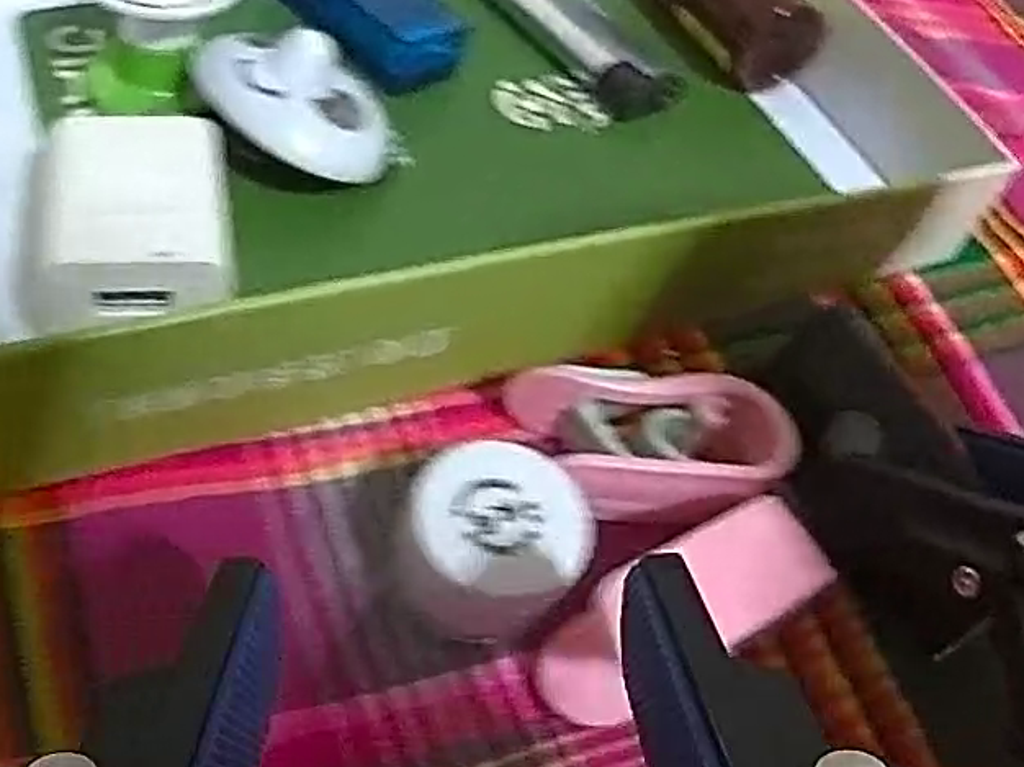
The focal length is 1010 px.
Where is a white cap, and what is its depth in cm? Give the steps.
Location: (494, 537)
Edges: (417, 610), (559, 468)
Size in the image = √((559 − 417)² + (610 − 468)²) = 201 px
Physical size ≈ 3.0 cm
Distance = focal length × physical size / size in the image = 1010 × 3.0 / 201 = 15.1 cm
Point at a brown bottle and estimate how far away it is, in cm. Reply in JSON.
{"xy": [750, 20], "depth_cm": 25.1}
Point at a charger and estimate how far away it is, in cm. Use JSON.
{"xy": [131, 234], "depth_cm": 15.7}
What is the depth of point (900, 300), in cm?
22.9
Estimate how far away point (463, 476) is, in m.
0.149
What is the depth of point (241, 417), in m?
0.156
